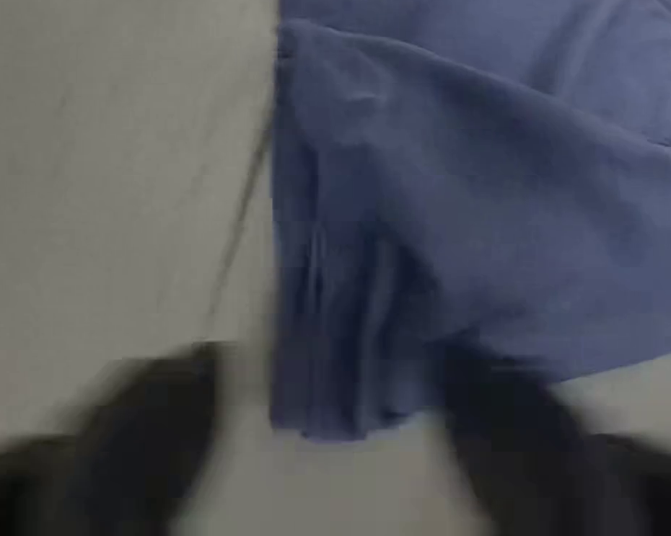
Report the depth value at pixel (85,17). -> around 5.2 in
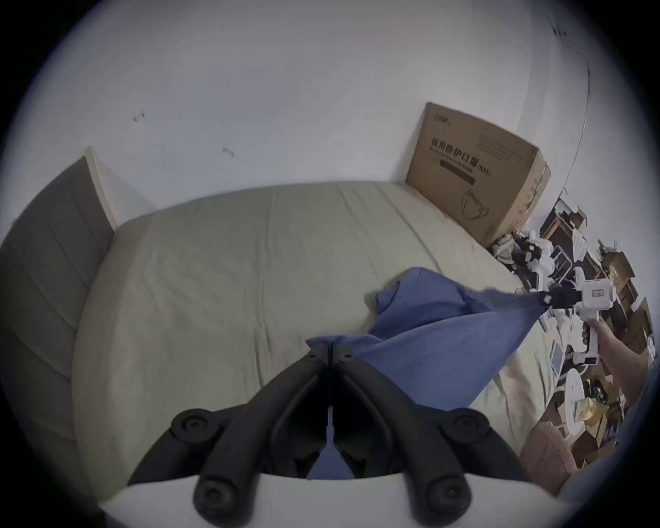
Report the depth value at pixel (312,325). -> around 14.1 in
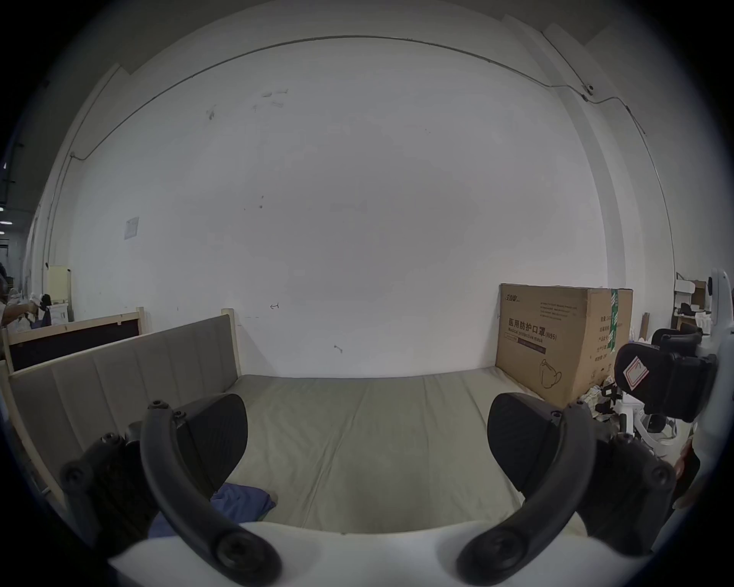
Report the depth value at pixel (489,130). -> around 40.8 in
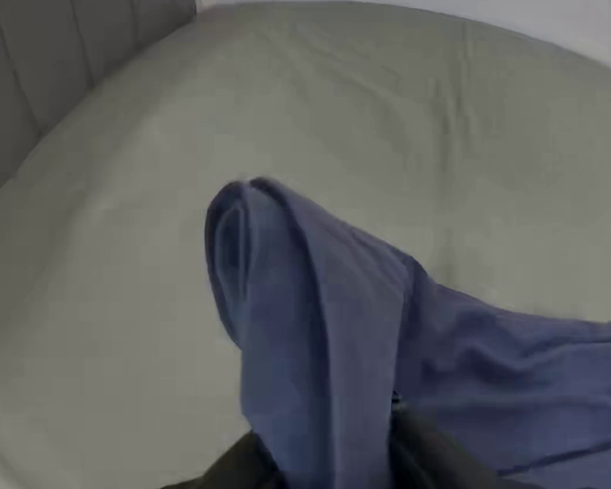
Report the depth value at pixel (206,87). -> around 16.8 in
